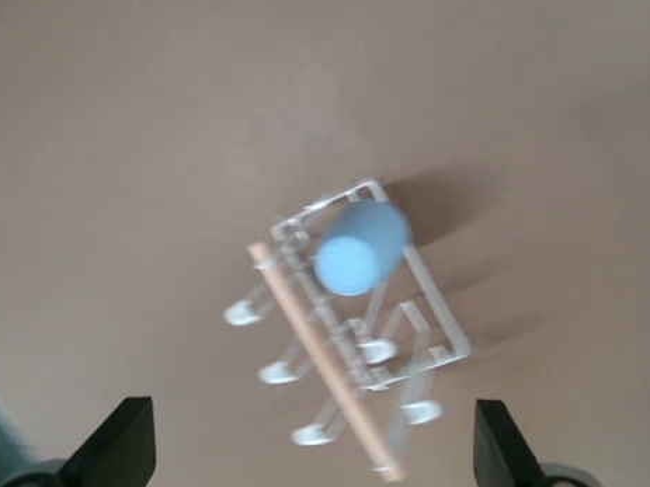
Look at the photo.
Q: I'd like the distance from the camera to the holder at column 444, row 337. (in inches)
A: Its depth is about 24.7 inches.
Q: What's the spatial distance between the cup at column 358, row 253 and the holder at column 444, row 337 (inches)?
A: Around 9.3 inches, point to point.
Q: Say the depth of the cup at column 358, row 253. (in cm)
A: That's 44.3 centimetres.
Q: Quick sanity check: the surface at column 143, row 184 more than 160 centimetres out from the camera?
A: No.
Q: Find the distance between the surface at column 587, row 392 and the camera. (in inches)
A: Maybe 23.6 inches.
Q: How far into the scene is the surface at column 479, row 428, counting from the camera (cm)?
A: 14.6 centimetres or so.
